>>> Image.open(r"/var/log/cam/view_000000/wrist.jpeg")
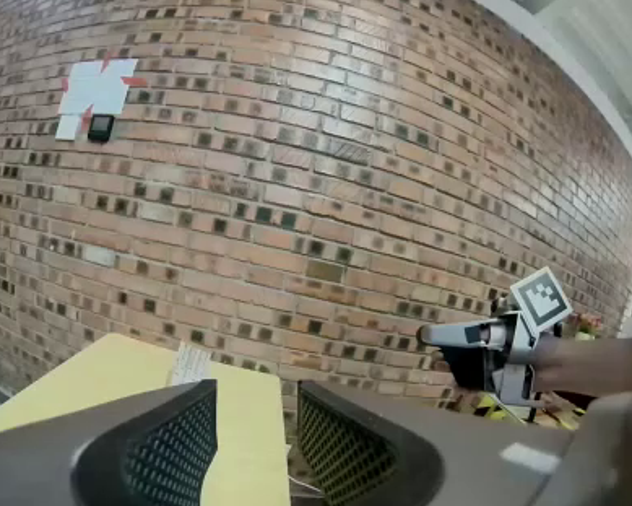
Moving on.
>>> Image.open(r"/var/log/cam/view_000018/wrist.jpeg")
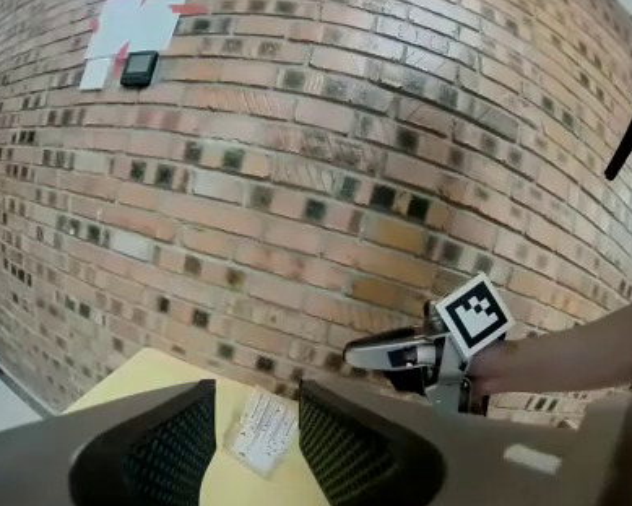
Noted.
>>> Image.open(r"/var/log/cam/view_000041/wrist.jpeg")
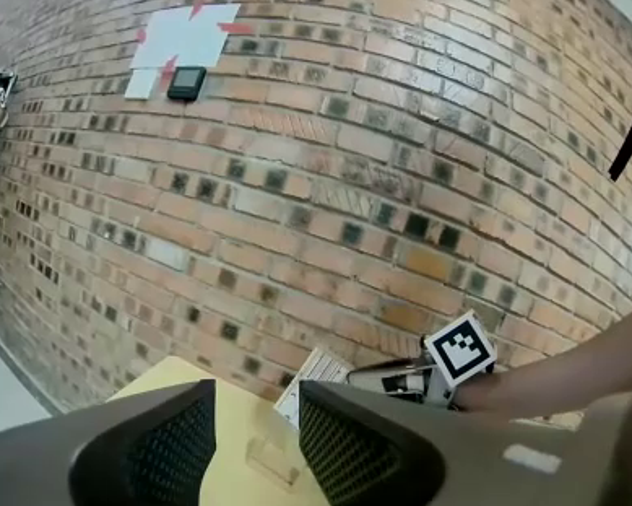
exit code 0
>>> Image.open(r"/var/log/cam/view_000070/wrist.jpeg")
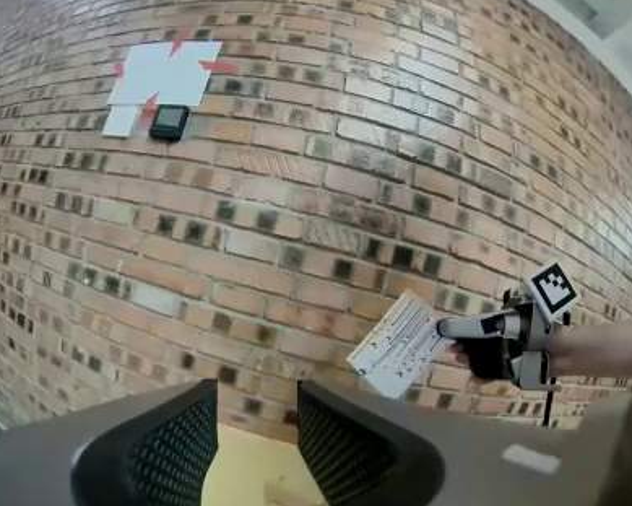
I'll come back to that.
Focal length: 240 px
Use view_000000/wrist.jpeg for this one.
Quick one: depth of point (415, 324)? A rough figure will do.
Around 841 mm
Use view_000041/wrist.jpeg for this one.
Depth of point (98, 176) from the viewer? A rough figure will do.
Around 510 mm
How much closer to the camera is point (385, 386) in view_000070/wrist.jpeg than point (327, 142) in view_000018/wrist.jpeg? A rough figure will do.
146 mm
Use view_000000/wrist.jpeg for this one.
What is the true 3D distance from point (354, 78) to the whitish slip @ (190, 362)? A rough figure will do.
Around 963 mm
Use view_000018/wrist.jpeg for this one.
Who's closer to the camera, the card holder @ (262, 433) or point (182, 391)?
Point (182, 391)
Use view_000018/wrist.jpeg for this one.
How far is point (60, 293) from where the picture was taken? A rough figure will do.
Around 477 mm
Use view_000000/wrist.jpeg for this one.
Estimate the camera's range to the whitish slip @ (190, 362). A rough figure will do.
Around 513 mm
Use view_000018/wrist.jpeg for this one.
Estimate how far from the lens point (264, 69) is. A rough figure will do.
Around 435 mm
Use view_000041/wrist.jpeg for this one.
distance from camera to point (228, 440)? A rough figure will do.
Around 373 mm
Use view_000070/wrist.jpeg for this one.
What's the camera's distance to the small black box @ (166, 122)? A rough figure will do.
Around 475 mm
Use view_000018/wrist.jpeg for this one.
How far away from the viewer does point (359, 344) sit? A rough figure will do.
Around 308 mm
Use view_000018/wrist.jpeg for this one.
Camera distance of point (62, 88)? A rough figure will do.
Around 390 mm
